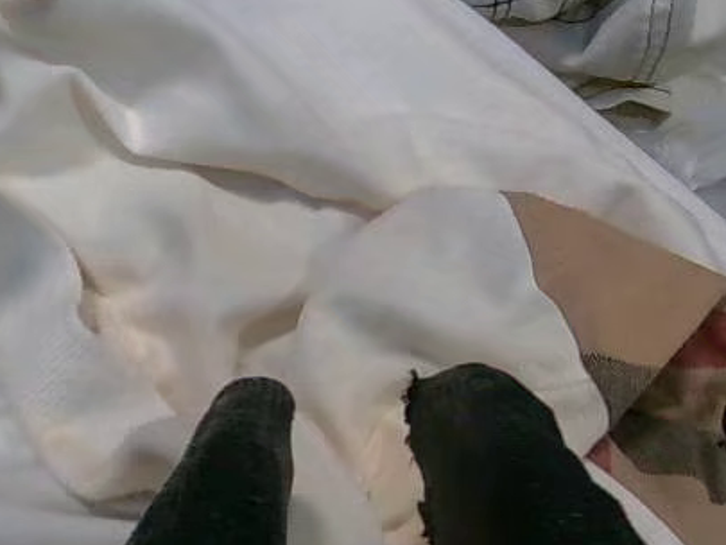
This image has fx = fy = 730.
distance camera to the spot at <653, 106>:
38 cm
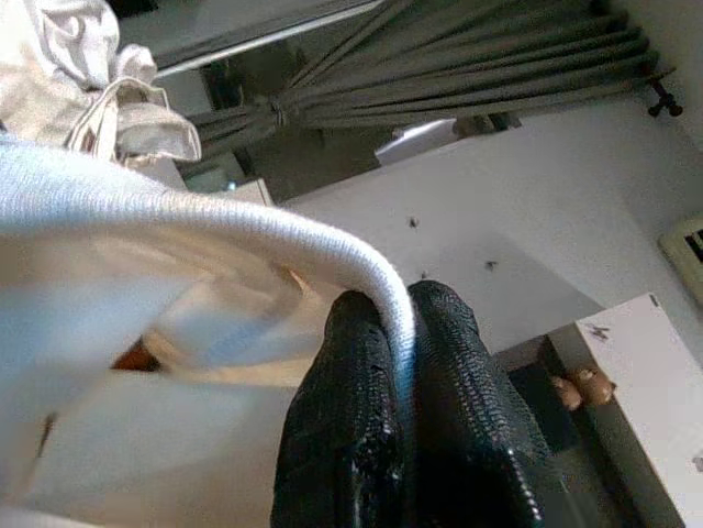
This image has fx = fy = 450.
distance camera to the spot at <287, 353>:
12 cm
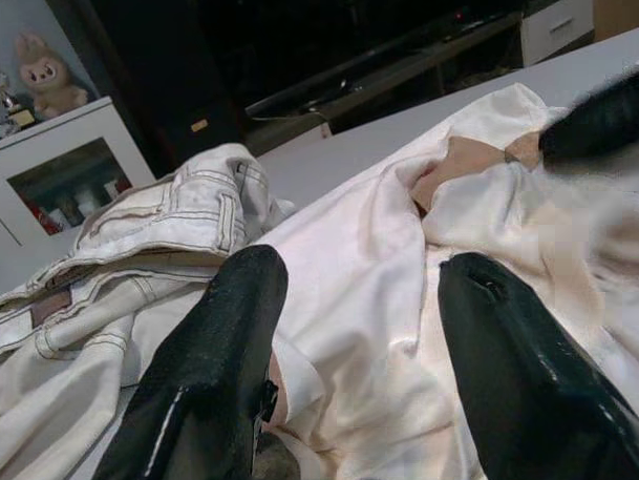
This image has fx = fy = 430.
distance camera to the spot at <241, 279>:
8 cm
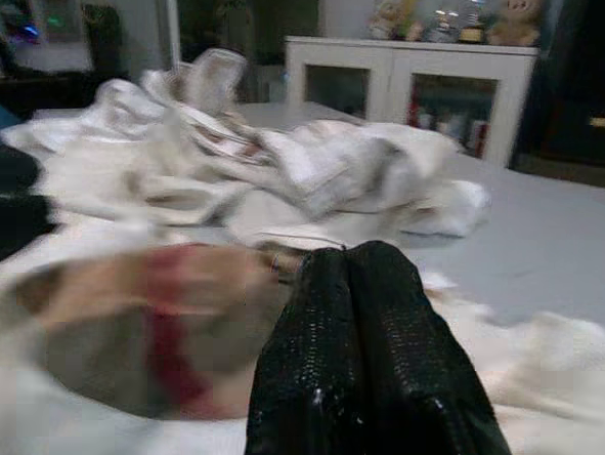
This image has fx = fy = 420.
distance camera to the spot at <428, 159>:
39 cm
